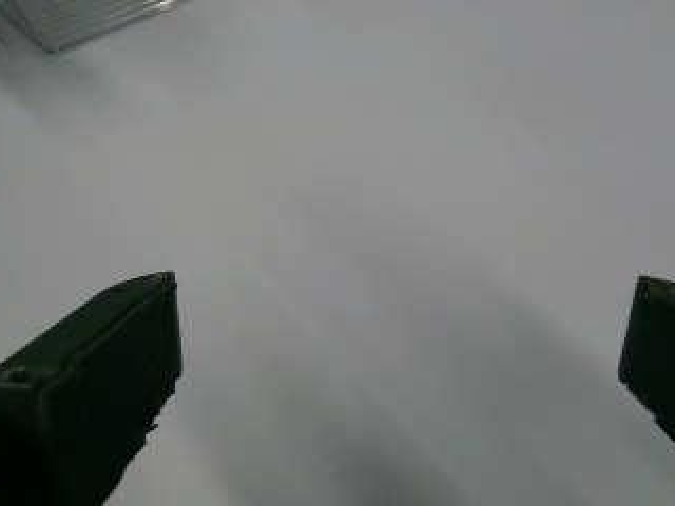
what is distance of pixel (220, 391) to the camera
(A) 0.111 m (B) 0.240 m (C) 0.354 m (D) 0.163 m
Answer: D
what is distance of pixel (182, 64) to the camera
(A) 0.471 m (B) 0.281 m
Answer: B
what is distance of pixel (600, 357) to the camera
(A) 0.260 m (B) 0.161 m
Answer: B
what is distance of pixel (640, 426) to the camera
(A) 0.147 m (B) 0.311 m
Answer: A
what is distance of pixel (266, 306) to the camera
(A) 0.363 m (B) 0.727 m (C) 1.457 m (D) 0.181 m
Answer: D
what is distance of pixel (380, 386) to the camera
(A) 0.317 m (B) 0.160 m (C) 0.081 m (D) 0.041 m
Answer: B
